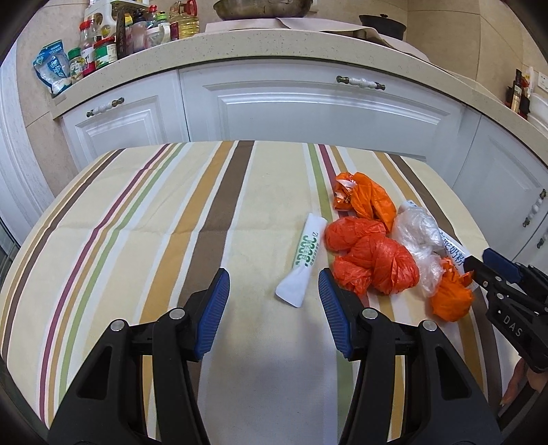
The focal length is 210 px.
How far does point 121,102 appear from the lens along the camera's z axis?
32.4 centimetres

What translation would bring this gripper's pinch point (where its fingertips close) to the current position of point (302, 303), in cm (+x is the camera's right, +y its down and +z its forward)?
(2.2, 3.0, 2.7)

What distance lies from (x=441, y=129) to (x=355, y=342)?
69.0cm

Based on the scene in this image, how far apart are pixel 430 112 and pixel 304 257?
57.7cm

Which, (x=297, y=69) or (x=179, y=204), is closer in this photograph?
(x=179, y=204)

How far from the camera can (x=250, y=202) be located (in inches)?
9.53

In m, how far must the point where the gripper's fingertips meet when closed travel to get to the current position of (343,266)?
0.060

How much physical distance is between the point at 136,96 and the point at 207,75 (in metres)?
0.170

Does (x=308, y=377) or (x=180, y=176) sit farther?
(x=180, y=176)

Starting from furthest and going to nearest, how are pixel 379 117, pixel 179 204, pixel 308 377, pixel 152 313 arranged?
pixel 379 117
pixel 179 204
pixel 152 313
pixel 308 377

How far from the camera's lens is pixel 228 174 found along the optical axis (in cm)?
28.8

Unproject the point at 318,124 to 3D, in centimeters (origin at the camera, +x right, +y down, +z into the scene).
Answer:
(10.0, -22.3, 44.7)

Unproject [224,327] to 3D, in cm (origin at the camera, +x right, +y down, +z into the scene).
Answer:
(-3.8, 8.0, 14.1)

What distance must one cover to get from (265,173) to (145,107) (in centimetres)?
34.4

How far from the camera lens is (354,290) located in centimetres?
14.7

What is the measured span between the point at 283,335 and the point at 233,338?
36mm

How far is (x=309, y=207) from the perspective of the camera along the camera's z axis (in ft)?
0.779

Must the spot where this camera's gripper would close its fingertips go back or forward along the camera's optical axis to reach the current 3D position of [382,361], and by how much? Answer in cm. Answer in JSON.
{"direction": "back", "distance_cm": 8.0}

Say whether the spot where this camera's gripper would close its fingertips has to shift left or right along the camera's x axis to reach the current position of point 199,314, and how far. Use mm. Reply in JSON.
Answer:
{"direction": "left", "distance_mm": 31}

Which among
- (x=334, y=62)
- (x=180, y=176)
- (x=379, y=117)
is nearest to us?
(x=180, y=176)

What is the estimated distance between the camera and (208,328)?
3.03 inches

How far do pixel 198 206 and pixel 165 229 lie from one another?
4.8 centimetres

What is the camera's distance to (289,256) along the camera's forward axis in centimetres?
18.9

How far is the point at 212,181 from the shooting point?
0.902 ft

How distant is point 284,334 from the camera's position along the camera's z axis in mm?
139

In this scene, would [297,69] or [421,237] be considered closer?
[421,237]

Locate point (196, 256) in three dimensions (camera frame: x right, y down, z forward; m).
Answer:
(-0.074, 0.033, 0.187)
